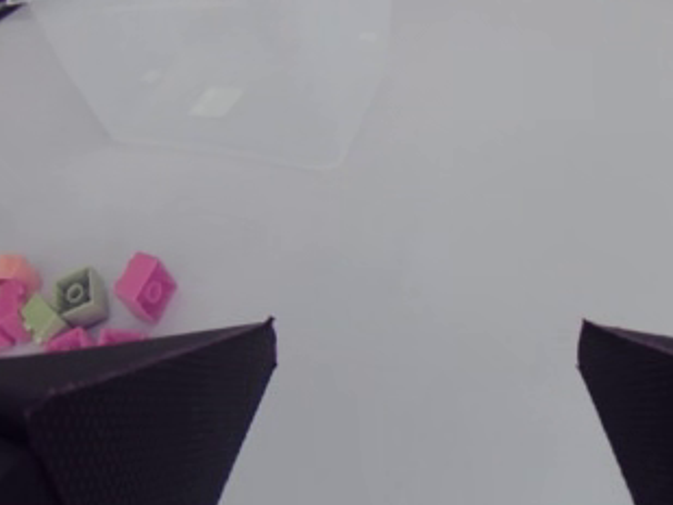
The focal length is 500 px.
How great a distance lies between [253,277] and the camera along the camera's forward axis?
12.17 inches

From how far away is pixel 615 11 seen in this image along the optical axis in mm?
451

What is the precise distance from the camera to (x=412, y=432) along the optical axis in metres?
0.238

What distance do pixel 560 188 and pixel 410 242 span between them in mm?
114

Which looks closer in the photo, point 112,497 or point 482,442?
point 112,497

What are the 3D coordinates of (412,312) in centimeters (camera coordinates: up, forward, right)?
(-3.4, 27.8, 4.3)

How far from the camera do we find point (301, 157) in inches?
14.14

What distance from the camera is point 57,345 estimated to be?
10.87 inches

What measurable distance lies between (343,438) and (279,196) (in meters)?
0.173

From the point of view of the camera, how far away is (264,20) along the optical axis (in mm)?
247

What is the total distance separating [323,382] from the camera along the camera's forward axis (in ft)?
0.861

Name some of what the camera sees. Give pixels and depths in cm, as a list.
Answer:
- bricks (62, 303): 29.7 cm
- container (212, 27): 26.1 cm

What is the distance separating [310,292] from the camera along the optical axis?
296 mm

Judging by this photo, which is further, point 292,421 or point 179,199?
point 179,199

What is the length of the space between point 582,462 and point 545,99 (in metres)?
0.290

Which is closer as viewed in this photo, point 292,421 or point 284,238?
point 292,421

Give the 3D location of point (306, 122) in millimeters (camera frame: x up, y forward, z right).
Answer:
(85, 322, -22)

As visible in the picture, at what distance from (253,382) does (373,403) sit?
0.165m
